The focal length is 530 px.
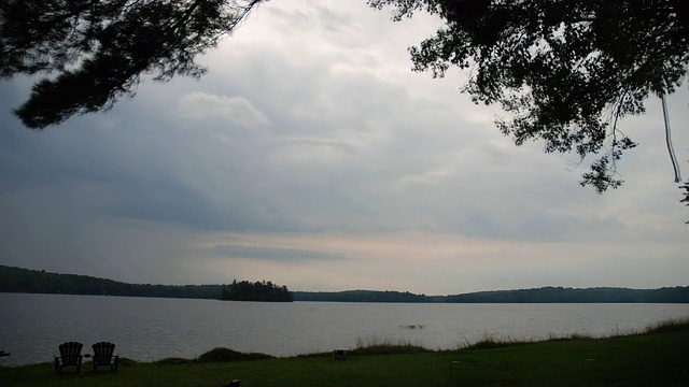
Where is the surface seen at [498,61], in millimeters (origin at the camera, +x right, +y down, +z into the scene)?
(2751, -2349, 9523)

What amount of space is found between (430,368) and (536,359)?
3097mm

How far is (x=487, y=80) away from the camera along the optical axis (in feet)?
32.3

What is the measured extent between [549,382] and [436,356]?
25.0 ft

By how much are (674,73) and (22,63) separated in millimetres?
11453

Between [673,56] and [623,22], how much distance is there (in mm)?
2541

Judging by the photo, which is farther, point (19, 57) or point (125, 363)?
point (125, 363)

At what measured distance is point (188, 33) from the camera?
8.80m

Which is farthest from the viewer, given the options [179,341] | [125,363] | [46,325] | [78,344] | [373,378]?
[46,325]

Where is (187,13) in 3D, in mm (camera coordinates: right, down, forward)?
(-2517, -2898, 8594)

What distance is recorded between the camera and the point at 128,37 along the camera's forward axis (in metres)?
8.23

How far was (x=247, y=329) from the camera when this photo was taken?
193ft

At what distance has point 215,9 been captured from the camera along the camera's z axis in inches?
342

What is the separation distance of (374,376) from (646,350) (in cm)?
755

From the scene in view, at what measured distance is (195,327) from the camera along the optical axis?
61.4 meters

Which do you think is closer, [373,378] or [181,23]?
[181,23]

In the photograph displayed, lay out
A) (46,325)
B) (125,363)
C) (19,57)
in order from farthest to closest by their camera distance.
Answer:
(46,325), (125,363), (19,57)

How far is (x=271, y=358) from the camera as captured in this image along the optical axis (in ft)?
65.6

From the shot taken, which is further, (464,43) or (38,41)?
(464,43)

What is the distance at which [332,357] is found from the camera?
63.0 ft

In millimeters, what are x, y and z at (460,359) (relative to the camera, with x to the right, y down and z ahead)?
(3504, 5035, 16188)

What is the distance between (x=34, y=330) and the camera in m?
47.6

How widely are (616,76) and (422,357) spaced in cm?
1136
